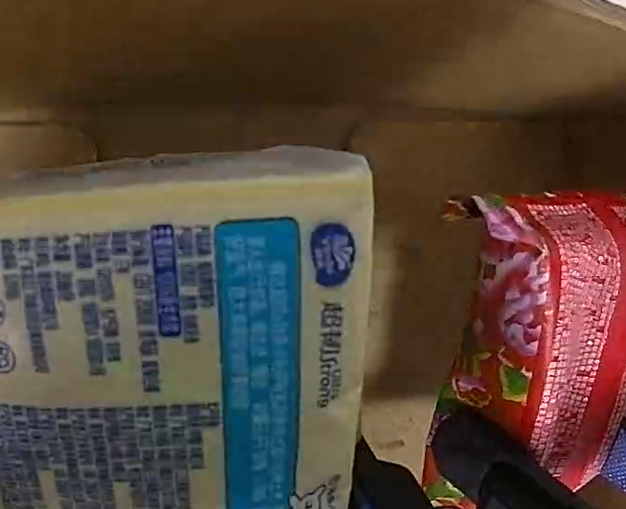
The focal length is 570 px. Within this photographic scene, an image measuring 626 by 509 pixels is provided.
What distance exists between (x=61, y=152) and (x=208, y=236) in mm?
100

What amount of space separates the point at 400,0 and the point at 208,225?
0.186 ft

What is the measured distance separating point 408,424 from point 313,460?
14.0 centimetres

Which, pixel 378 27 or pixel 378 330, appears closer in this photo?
pixel 378 27

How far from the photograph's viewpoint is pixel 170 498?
3.18 inches

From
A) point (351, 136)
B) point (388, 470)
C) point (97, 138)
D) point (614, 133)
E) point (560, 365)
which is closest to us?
point (388, 470)

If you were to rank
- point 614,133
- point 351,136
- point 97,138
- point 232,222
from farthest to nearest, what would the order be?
point 614,133, point 351,136, point 97,138, point 232,222

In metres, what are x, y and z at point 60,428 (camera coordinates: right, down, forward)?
(-0.037, 0.026, 0.075)

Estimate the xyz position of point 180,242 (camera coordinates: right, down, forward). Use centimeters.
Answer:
(-1.8, -0.2, 7.3)

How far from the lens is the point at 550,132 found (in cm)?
23.0

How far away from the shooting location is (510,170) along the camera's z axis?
221 mm

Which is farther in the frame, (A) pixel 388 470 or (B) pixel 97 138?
(B) pixel 97 138

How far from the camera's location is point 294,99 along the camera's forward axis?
17.0cm

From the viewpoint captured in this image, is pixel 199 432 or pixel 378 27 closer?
pixel 199 432

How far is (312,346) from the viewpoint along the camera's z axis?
80 mm

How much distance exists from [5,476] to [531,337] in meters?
0.107

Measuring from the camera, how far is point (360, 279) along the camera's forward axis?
0.080 m

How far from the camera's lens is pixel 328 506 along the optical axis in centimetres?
8.8

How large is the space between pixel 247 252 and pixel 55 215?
2.6 cm

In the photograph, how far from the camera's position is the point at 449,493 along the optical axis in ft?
0.465

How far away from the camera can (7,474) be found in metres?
0.076

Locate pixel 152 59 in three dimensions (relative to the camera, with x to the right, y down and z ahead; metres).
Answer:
(-0.034, -0.044, 0.116)

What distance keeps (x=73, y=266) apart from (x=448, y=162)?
16.3cm
